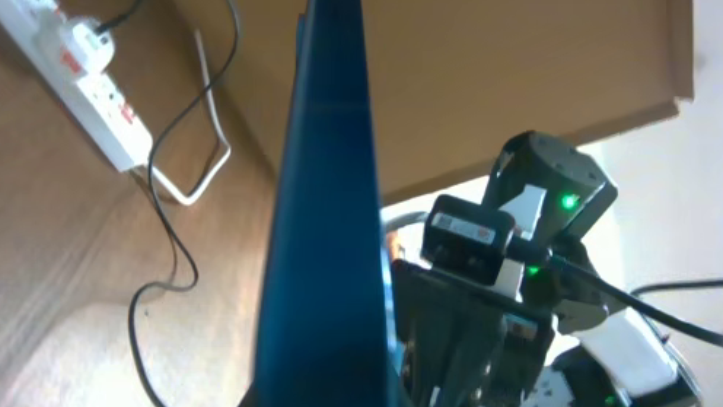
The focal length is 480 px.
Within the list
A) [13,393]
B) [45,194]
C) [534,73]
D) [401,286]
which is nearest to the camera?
[401,286]

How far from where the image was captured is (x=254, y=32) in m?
0.809

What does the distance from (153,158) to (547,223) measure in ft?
1.472

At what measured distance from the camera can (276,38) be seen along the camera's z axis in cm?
81.7

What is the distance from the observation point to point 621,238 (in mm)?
3253

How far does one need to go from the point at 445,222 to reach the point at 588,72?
2.538 ft

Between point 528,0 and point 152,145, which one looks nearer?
point 152,145

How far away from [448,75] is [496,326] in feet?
2.224

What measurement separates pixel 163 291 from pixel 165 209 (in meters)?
0.102

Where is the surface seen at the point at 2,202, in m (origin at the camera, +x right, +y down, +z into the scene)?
(-0.270, -0.001, 0.340)

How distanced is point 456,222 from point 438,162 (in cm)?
75.2

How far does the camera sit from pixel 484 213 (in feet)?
0.793

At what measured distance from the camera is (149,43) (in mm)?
641

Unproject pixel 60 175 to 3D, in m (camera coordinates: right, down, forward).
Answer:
(-0.267, -0.024, 0.406)

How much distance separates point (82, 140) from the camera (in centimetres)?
44.7

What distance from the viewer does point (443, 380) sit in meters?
0.249

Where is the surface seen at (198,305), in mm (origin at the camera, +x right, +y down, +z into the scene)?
(-190, 119, 547)

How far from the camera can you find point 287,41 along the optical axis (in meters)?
0.821

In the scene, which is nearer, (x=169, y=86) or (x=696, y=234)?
(x=169, y=86)

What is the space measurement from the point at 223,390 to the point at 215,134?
1.280ft

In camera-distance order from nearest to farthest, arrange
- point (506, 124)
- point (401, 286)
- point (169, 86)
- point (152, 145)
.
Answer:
point (401, 286), point (152, 145), point (169, 86), point (506, 124)

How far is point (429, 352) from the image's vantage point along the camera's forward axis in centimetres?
25.6

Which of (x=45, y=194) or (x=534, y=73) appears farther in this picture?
(x=534, y=73)
